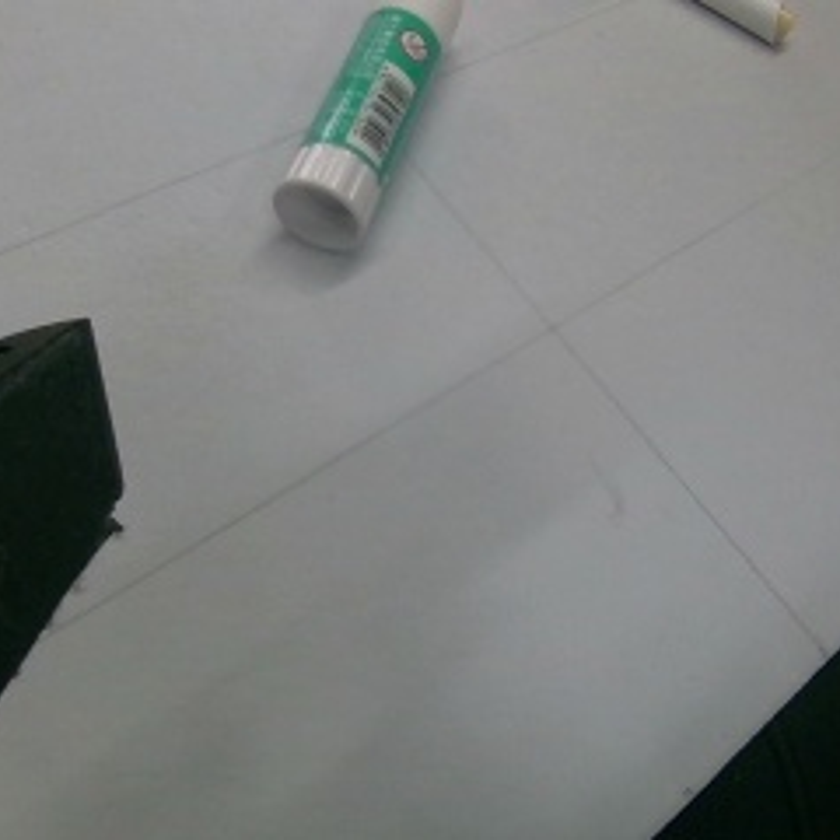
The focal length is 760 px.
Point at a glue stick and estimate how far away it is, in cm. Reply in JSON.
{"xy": [341, 169], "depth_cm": 19.1}
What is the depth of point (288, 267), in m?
0.20
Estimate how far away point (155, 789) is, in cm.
14.8
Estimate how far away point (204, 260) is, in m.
0.20
